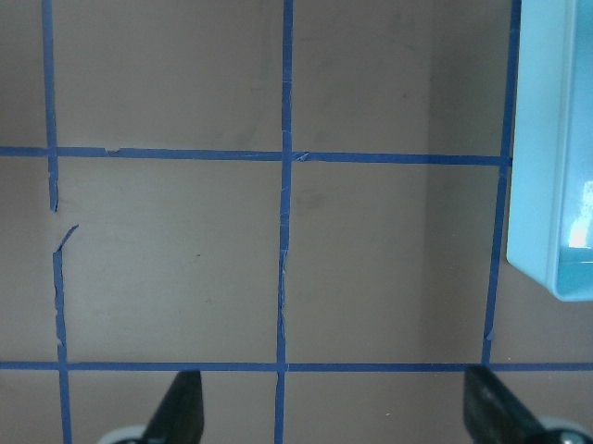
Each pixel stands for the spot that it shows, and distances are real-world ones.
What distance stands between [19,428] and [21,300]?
156 millimetres

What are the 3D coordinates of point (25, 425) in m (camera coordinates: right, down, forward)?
(-0.315, 0.235, 0.494)

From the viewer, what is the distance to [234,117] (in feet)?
1.485

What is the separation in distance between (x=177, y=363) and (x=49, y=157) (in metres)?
0.263

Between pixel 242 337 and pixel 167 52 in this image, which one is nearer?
pixel 167 52

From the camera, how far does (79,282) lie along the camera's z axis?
18.58 inches

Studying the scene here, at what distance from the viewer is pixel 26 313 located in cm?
47.5

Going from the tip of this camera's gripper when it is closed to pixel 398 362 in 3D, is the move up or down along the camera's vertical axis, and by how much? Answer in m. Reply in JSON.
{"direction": "down", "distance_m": 0.105}

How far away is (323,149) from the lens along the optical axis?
1.512 feet

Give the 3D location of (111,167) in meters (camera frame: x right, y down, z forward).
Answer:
(-0.198, -0.057, 0.456)

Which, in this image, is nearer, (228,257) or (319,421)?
(228,257)

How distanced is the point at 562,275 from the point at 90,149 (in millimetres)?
517

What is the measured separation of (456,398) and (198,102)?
0.446 m

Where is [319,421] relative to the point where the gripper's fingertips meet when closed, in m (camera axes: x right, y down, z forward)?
(0.013, 0.177, 0.346)

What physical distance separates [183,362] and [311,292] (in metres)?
0.166

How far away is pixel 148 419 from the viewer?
0.499 meters

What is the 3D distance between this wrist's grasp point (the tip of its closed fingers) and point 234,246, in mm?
324

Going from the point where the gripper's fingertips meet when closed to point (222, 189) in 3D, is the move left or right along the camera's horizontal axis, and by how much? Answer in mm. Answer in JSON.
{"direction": "left", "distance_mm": 93}

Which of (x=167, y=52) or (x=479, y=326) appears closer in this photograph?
(x=167, y=52)

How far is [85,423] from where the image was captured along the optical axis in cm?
49.7

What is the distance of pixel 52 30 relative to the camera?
43.4 cm

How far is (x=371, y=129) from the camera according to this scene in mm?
460

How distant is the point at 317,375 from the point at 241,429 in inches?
4.38

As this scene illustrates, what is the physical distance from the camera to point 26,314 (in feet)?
1.558

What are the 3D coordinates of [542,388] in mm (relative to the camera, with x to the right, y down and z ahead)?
(291, 198, 511)
